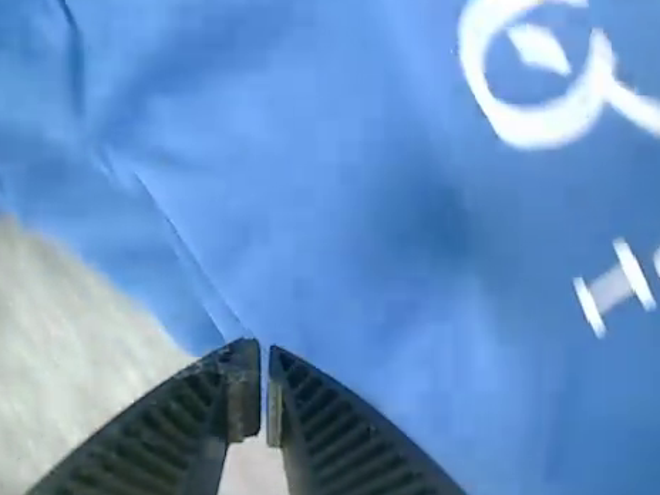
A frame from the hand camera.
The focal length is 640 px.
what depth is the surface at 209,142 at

158 millimeters from the camera.

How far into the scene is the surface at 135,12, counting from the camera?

Its depth is about 144 millimeters.

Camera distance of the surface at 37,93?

The depth is 153 millimeters.

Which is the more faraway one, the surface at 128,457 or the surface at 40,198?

Farther: the surface at 40,198

